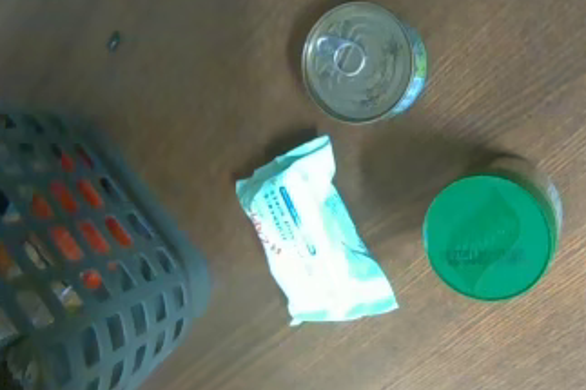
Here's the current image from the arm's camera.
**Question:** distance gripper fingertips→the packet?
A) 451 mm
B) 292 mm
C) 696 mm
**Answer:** B)

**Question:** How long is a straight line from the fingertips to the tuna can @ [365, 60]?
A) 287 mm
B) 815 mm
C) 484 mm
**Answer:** A)

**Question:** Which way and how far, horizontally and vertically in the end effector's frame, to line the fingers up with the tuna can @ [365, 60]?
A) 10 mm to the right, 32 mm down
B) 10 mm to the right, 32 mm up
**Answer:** A)

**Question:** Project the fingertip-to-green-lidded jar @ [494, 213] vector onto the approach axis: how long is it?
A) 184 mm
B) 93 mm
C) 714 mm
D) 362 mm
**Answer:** A)

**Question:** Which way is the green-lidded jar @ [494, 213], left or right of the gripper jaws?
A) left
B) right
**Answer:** B)

